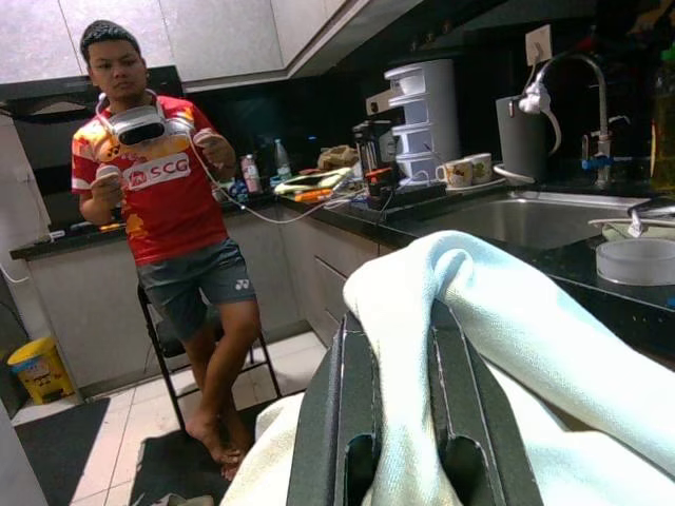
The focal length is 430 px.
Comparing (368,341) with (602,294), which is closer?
(368,341)

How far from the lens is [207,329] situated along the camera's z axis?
1.338 metres

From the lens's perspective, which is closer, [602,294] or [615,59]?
[602,294]

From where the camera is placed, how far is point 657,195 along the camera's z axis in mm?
783

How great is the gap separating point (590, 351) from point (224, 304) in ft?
4.176

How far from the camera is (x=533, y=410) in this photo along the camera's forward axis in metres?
0.091

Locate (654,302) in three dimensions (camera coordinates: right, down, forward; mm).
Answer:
(308, 51, 421)

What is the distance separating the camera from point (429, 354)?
8.1cm

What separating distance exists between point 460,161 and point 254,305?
0.734m

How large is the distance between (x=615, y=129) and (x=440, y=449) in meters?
1.057

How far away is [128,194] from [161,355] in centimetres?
56.0

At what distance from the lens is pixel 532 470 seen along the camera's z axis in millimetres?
64

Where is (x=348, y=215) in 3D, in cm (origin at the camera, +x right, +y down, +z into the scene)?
(1.9, -9.0, 110.1)

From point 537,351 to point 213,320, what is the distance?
134.7 centimetres

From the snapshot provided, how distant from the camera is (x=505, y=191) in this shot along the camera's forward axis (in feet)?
3.608

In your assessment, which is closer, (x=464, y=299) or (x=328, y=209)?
(x=464, y=299)

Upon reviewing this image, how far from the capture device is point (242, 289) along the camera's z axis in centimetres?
130.1

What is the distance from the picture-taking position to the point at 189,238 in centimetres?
126.8

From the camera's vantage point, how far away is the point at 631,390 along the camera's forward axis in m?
0.087

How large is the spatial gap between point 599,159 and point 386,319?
1.006m

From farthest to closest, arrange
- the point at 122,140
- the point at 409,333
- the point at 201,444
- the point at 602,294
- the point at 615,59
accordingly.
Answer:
the point at 201,444 > the point at 122,140 > the point at 615,59 > the point at 602,294 > the point at 409,333

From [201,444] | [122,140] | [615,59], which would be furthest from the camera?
[201,444]

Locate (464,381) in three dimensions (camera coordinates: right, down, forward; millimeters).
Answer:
(22, 23, 75)
